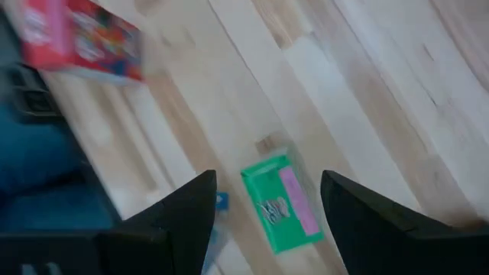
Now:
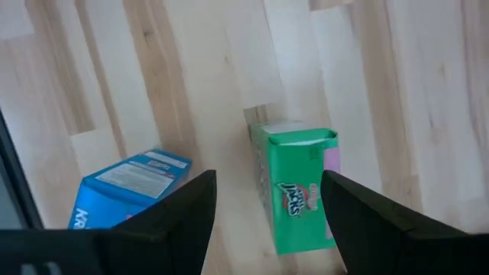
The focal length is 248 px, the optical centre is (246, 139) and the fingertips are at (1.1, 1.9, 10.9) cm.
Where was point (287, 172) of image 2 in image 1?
[262, 192]
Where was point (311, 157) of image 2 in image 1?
[270, 178]
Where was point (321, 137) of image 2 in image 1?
[275, 162]
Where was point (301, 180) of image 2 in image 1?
[271, 196]
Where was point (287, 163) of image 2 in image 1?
[260, 187]
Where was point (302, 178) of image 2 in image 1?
[271, 194]
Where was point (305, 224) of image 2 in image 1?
[285, 227]
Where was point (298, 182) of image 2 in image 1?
[269, 197]
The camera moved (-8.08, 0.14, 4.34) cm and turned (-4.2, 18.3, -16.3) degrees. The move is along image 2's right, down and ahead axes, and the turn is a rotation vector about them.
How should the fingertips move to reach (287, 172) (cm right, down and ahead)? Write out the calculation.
Match in image 1: (262, 192)
Lens distortion: small
With the camera's turn undone = (262, 192) rotated by (4.2, -18.3, 16.3) degrees = (169, 166)
Parallax in x = 169 - 287 = -118 px
Pixels from centre = 169 - 246 = -77 px
Depth = (focal length × move right - pixels from centre × move ahead) / parallax = (248 × (-8.08) - (-77) × 4.34) / (-118) = (-2003.84 - (-334.18)) / (-118) = -1669.66 / (-118) = 14.1 cm
Right of the camera = (x - centre x) × depth / focal length = (287 - 246) × 14.1 / 248 = 2.3 cm
Down from the camera = (y - centre y) × depth / focal length = (172 - 139) × 14.1 / 248 = 1.9 cm
Offset = (right, down, depth) - fingertips = (2.3, 1.9, 14.1) - (1.1, 1.9, 10.9) = (1.2, 0.0, 3.2) cm
Would the fingertips close on that exact spot? no
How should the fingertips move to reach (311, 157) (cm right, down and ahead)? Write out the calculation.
Match in image 1: (270, 178)
Lens distortion: small
With the camera's turn undone = (270, 178) rotated by (4.2, -18.3, 16.3) degrees = (181, 154)
Parallax in x = 181 - 311 = -130 px
Pixels from centre = 181 - 246 = -65 px
Depth = (focal length × move right - pixels from centre × move ahead) / parallax = (248 × (-8.08) - (-65) × 4.34) / (-130) = (-2003.84 - (-282.1)) / (-130) = -1721.74 / (-130) = 13.2 cm
Right of the camera = (x - centre x) × depth / focal length = (311 - 246) × 13.2 / 248 = 3.5 cm
Down from the camera = (y - centre y) × depth / focal length = (157 - 139) × 13.2 / 248 = 1.0 cm
Offset = (right, down, depth) - fingertips = (3.5, 1.0, 13.2) - (1.1, 1.9, 10.9) = (2.4, -0.9, 2.3) cm
Would the fingertips close on that exact spot? no
